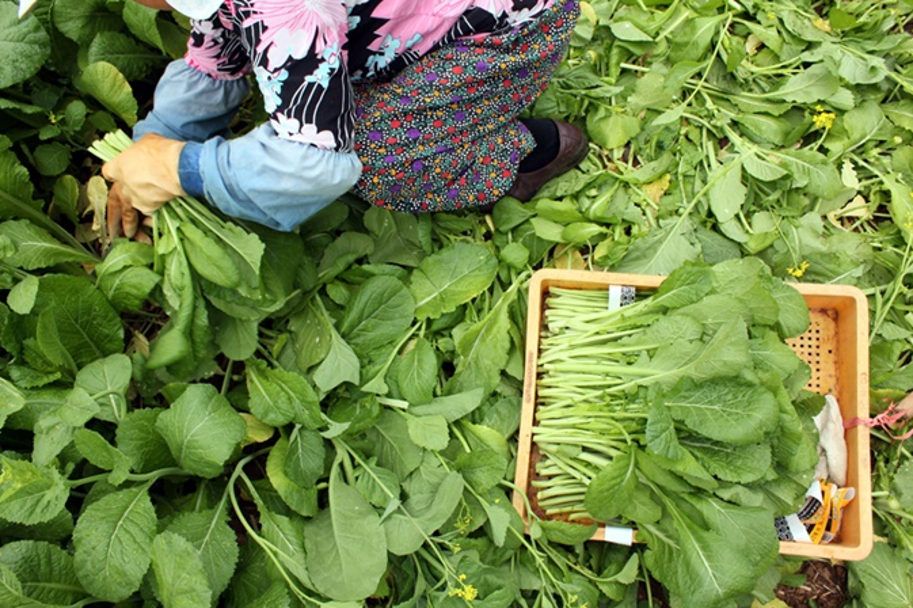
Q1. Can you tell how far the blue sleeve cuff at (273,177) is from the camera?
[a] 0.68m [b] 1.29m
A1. b

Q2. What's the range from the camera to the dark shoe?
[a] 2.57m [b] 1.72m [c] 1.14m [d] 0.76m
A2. b

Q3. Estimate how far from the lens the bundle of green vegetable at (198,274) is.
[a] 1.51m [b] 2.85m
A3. a

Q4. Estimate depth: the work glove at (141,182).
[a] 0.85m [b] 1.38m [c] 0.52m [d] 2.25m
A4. b

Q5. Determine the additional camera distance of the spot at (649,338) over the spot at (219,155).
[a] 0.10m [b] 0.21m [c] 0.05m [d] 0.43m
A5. b

